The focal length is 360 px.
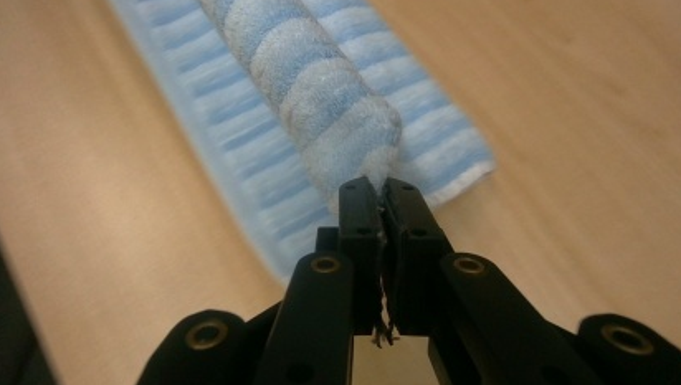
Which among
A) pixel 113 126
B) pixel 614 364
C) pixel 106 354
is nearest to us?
pixel 614 364

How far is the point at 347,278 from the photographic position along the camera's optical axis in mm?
70

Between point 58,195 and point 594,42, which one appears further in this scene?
point 594,42

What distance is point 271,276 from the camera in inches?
7.02

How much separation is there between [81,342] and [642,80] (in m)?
0.362

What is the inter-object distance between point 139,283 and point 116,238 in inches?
1.01

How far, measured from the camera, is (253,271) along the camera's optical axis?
0.178 m

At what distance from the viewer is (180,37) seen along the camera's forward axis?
209mm

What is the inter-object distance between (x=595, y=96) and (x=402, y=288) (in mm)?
233

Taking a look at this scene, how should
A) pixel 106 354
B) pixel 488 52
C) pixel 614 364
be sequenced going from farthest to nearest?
pixel 488 52
pixel 106 354
pixel 614 364

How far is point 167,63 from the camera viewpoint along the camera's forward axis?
0.669ft

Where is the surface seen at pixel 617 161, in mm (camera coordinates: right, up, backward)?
(172, 19, -221)

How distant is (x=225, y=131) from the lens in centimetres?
19.7

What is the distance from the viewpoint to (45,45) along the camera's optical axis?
0.204 metres

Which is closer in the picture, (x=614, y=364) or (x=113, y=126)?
(x=614, y=364)

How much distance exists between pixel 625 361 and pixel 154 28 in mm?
249

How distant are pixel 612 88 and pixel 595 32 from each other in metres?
0.046

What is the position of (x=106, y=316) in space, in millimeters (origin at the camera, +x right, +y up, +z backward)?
(-108, -57, -165)

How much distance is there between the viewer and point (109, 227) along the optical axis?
0.580ft

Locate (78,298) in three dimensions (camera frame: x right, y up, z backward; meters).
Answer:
(-0.122, -0.049, -0.166)

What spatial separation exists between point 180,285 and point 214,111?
9.4cm

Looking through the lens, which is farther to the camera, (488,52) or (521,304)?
(488,52)

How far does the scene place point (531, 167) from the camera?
0.213 meters
